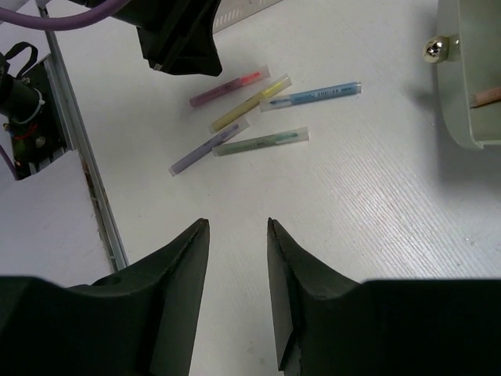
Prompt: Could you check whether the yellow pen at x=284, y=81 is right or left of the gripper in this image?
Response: right

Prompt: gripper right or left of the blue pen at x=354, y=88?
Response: left

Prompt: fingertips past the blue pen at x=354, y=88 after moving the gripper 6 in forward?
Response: no

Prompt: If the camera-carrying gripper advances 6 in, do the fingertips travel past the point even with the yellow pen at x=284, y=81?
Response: no

